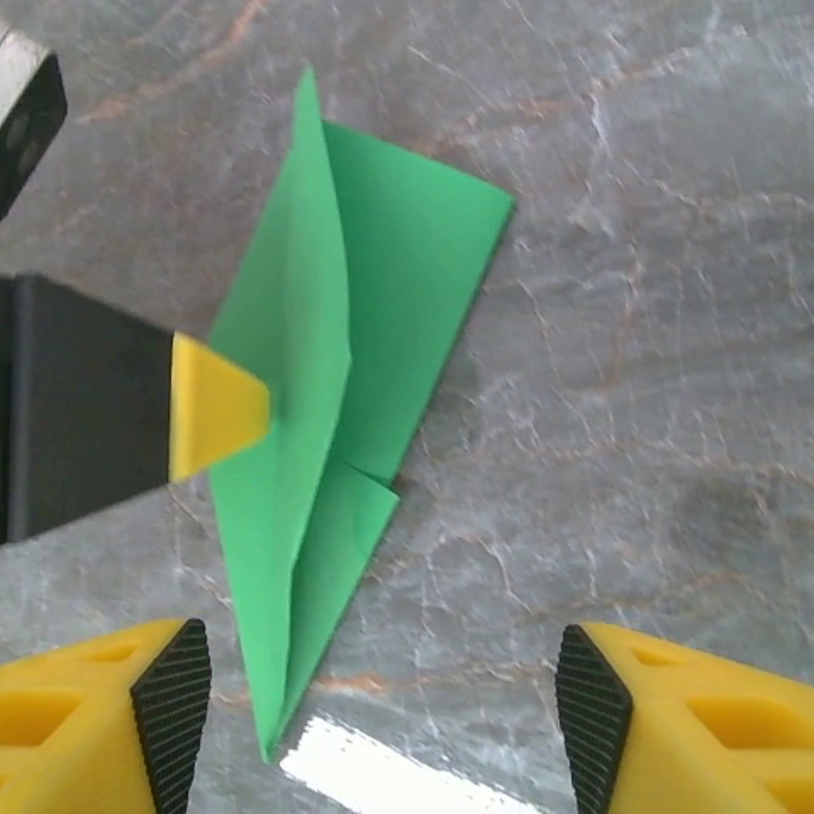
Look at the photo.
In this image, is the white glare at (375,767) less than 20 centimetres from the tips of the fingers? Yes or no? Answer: Yes
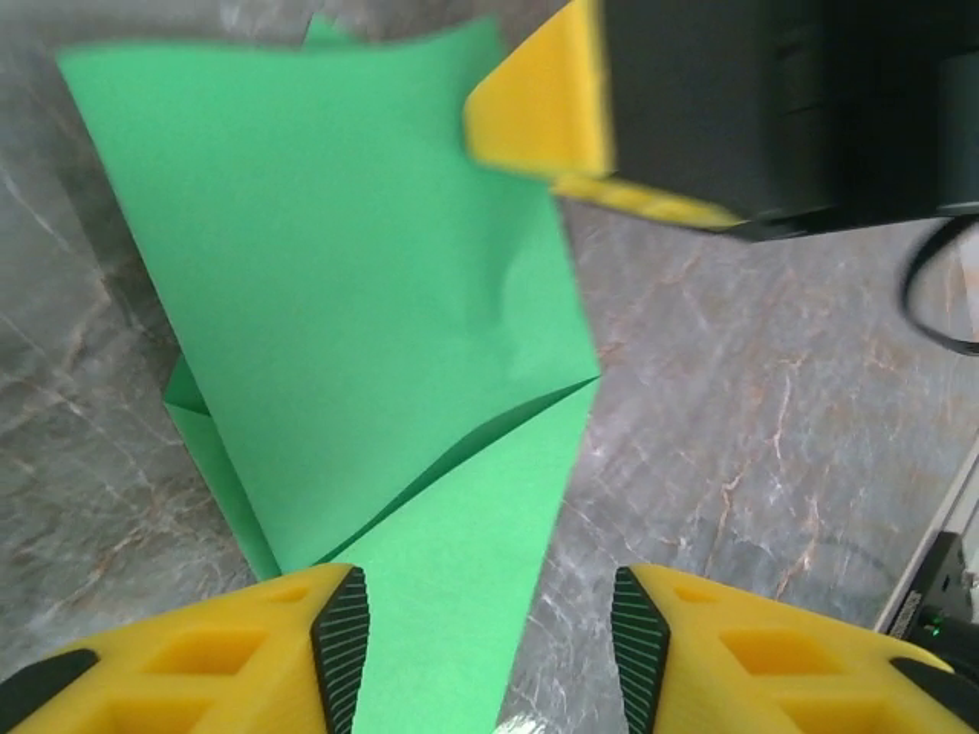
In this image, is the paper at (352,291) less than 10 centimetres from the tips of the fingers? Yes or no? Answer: Yes
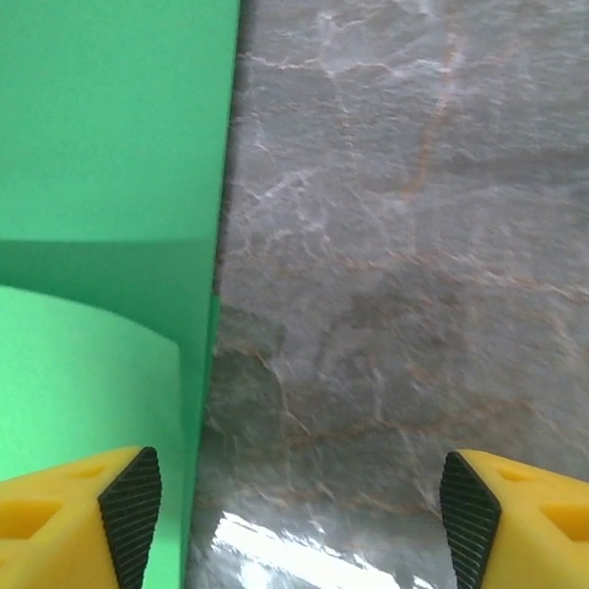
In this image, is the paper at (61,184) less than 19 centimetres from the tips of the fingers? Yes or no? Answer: Yes
